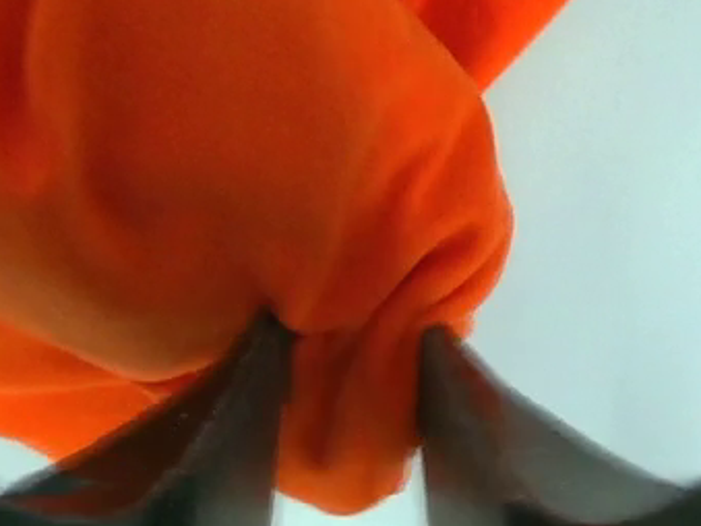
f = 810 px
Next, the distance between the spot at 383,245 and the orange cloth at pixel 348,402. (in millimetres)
28 mm.
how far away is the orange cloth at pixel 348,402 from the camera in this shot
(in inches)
5.5 in.
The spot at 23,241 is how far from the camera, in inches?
5.1 in.
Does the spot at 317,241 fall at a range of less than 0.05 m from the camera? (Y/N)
N.
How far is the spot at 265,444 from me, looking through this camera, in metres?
0.107 m.
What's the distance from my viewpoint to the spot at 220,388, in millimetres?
107 mm.
